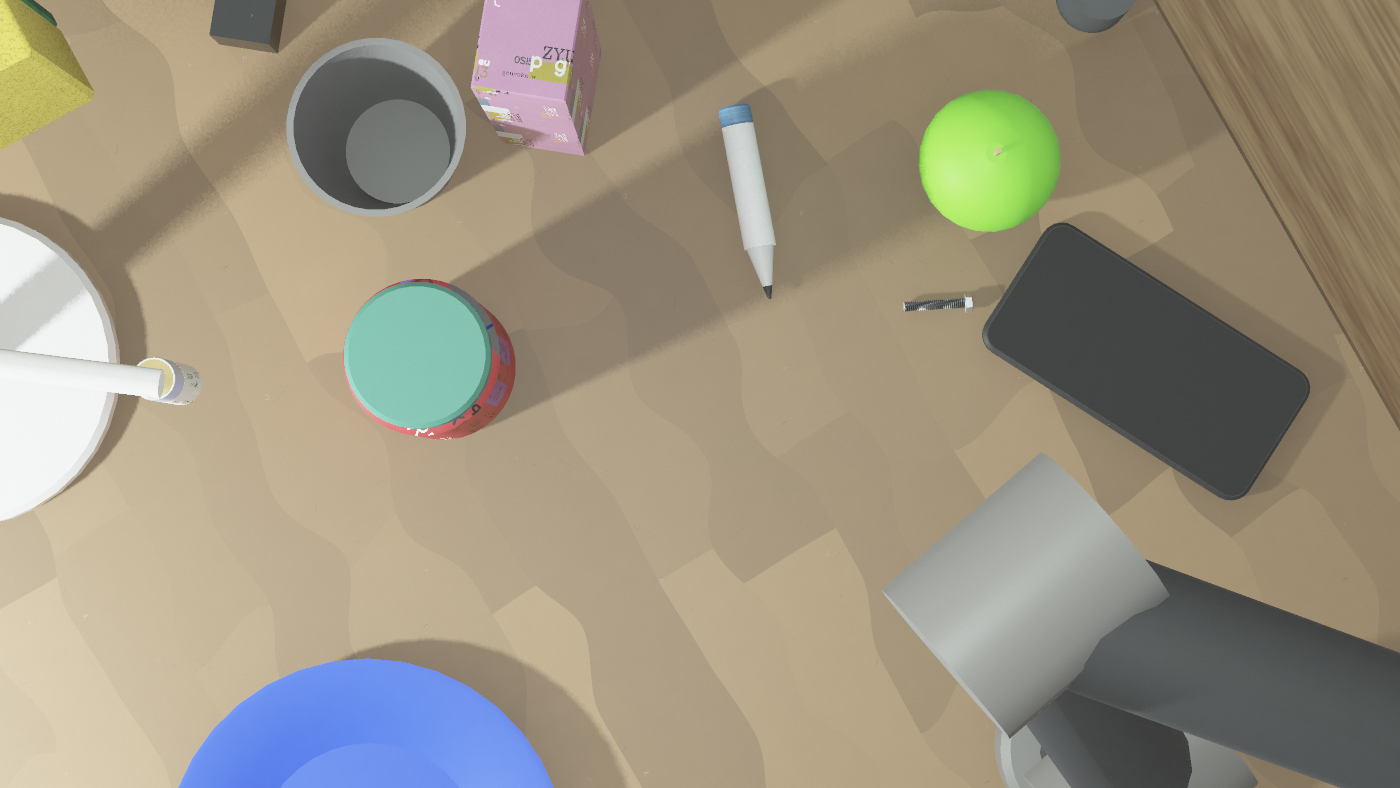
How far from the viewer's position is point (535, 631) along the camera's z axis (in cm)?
129.6

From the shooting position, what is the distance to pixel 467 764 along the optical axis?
1286 mm

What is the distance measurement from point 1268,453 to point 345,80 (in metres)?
0.448

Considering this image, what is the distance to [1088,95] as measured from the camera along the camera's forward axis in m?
1.304

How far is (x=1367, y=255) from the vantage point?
1.960 m

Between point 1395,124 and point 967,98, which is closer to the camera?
point 967,98

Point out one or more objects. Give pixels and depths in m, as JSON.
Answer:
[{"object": "marker", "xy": [749, 190], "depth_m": 1.288}, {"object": "phone", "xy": [1146, 361], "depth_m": 1.292}]

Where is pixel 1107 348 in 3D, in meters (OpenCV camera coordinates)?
(0.185, -0.021, 1.292)

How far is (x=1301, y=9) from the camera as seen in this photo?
1.966m

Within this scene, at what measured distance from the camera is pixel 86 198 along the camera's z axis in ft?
4.276

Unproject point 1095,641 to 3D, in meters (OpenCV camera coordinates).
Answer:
(0.125, 0.078, 0.896)

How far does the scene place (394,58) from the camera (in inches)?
48.54

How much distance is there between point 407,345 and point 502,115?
107 millimetres

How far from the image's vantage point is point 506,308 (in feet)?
4.270

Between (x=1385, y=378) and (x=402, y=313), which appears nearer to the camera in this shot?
(x=402, y=313)

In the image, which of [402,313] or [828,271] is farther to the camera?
[828,271]

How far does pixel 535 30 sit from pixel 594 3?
0.615 feet

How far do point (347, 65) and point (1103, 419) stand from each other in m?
0.375
